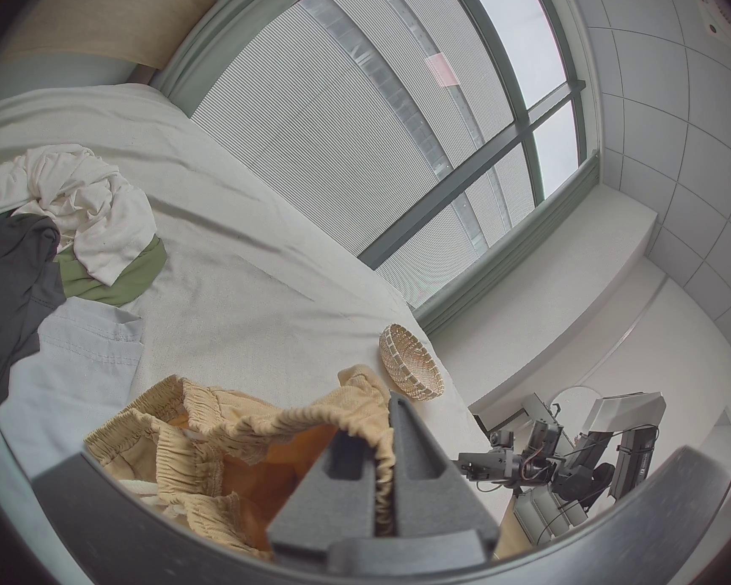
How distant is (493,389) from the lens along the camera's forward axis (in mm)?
1610

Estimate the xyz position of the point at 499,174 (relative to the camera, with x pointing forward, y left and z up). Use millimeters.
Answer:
(1332, -996, 878)

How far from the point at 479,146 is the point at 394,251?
0.997m

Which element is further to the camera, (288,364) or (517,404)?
(517,404)

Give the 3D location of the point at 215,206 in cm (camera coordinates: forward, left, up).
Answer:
(47.1, 38.5, 21.3)

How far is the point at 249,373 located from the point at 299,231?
68.9 cm

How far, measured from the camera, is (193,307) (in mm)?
287

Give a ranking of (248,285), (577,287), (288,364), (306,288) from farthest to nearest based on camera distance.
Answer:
(577,287) → (306,288) → (248,285) → (288,364)

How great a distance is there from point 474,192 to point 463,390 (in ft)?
5.381

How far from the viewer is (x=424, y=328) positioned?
198.9 centimetres

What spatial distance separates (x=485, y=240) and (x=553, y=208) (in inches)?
30.70

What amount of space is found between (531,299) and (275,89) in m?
2.385

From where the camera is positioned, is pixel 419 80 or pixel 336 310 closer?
pixel 336 310

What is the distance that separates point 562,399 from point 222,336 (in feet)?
9.273

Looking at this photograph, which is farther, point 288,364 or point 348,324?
point 348,324

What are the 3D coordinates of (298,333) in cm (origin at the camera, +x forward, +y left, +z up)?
(45.1, 14.1, -8.6)

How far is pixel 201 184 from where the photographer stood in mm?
470

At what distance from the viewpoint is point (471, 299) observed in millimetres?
1931

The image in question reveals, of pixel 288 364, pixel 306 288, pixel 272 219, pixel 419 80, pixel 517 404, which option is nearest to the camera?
pixel 288 364

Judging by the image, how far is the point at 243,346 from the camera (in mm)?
323

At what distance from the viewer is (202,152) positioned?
566mm

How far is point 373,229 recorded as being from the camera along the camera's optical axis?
147.1cm

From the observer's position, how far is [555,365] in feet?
5.962
